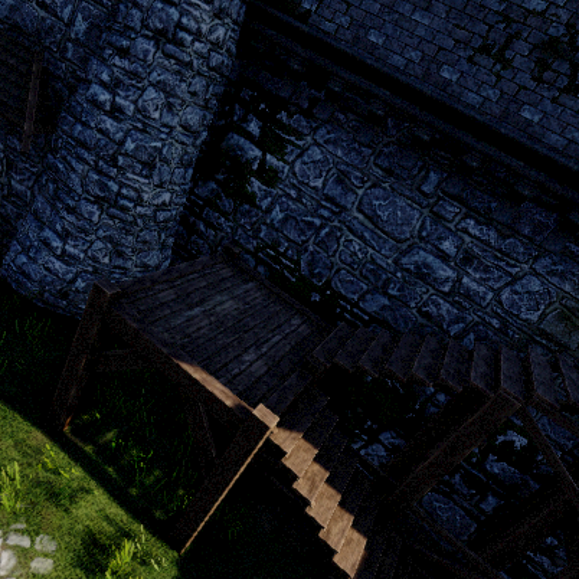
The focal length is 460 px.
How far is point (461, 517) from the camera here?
433 inches

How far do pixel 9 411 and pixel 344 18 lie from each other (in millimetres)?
9560

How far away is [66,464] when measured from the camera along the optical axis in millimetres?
7262

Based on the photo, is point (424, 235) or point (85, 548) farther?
point (424, 235)

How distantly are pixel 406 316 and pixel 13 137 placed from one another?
992 cm

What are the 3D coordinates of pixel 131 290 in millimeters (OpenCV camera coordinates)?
(-2527, 16, 7051)

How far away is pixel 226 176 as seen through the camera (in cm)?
1129

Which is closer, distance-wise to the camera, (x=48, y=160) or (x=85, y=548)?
(x=85, y=548)

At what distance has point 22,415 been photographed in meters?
7.59

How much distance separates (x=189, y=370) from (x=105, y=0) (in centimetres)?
758

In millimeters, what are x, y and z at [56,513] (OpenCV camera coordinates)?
(-3655, 3525, 6632)

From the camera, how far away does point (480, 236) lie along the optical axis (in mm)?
9610

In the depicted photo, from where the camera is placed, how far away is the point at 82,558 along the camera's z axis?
633cm

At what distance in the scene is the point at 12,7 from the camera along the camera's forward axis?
9.27 meters

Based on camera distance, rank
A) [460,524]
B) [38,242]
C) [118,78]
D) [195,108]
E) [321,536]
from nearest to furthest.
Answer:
[321,536] → [118,78] → [195,108] → [38,242] → [460,524]

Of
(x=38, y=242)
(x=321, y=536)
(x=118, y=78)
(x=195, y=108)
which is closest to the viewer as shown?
(x=321, y=536)

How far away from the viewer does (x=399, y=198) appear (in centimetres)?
998

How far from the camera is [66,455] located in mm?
7370

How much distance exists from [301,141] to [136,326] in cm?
605

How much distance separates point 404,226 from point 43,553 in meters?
8.75

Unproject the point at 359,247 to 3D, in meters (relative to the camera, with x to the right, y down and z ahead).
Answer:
(1.45, -0.91, 10.50)

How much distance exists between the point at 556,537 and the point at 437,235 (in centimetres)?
683

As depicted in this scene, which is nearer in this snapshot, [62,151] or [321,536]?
[321,536]
